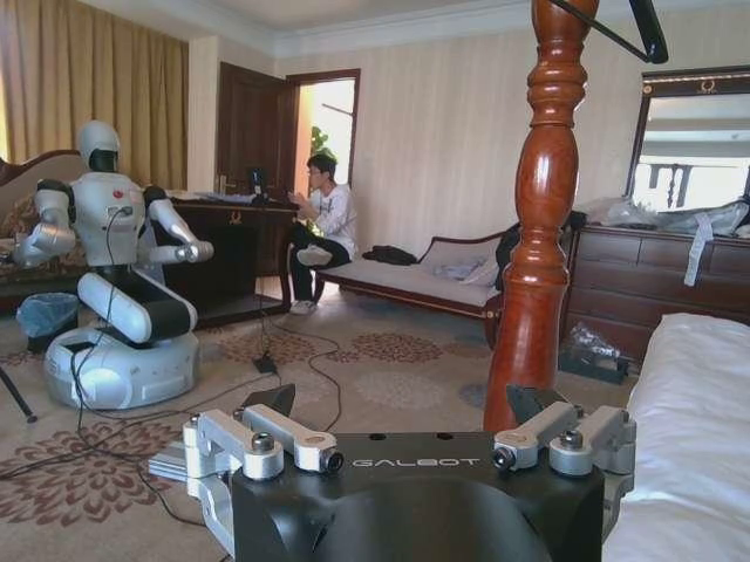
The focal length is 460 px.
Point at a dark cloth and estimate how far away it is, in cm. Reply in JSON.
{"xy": [389, 254], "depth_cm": 406.5}
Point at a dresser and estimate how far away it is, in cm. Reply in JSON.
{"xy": [626, 269], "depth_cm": 284.5}
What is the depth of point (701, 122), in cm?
291.6
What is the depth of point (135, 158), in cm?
451.0
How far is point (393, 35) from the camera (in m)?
4.088
